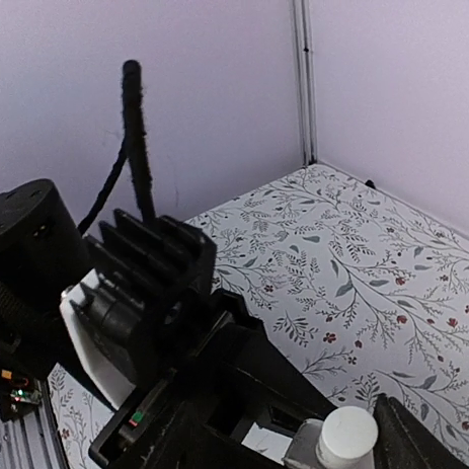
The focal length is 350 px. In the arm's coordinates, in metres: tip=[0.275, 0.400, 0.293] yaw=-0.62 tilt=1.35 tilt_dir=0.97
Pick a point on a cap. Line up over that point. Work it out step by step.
Cap: at (347, 437)
Spot straight below the gripper: (288, 441)
Gap right in the picture ~ 0.018 m
Gap up in the picture ~ -0.011 m
Picture right, in the arm's axes = (cos(yaw), sin(yaw)) = (cos(-0.62), sin(-0.62)) = (0.814, -0.581)
Picture up, in the arm's axes = (-sin(yaw), cos(yaw)) = (0.581, 0.814)
Move = gap right * picture right + gap up * picture up = 0.018 * (0.814, -0.581) + (-0.011) * (0.581, 0.814) = (0.008, -0.019) m
Goal = tip + move = (0.275, 0.400) + (0.008, -0.019) = (0.283, 0.381) m
Distance to move = sqrt(0.008**2 + (-0.019)**2) = 0.021 m
Lined up before the move (within 0.02 m)? 0.021 >= 0.02, so no
